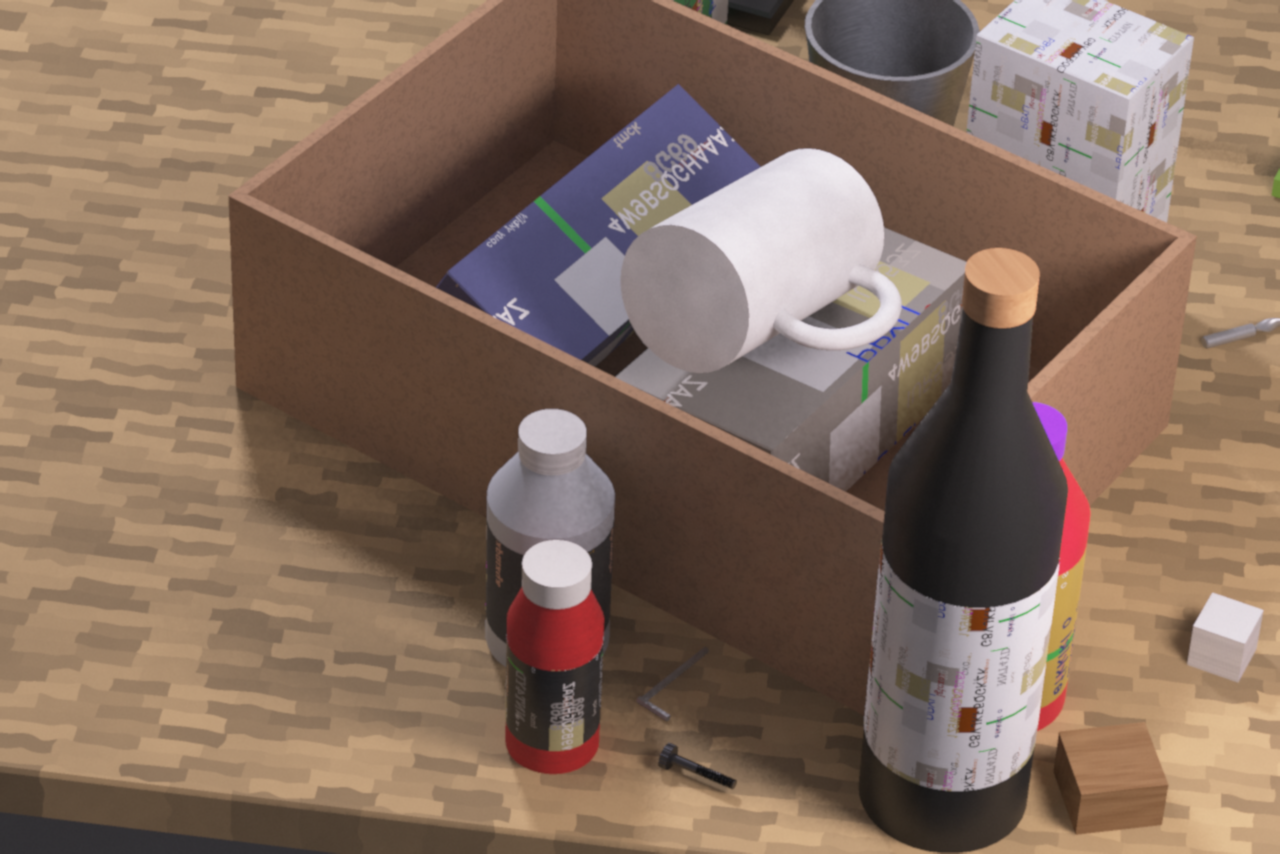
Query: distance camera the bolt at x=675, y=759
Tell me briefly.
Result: Somewhere near 192 centimetres.
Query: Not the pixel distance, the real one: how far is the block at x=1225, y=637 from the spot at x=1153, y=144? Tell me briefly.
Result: roughly 27 centimetres
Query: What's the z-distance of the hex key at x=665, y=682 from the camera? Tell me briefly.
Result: Estimated at 196 centimetres.
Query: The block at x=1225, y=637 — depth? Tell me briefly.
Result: About 196 centimetres.
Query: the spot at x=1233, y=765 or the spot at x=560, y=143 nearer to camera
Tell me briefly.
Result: The spot at x=1233, y=765 is the nearer one.
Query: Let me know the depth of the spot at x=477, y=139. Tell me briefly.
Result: Around 220 centimetres.
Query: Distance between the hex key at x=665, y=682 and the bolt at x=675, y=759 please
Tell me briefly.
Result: Around 5 centimetres.
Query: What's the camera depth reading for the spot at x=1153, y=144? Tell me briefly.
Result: Roughly 209 centimetres from the viewpoint.
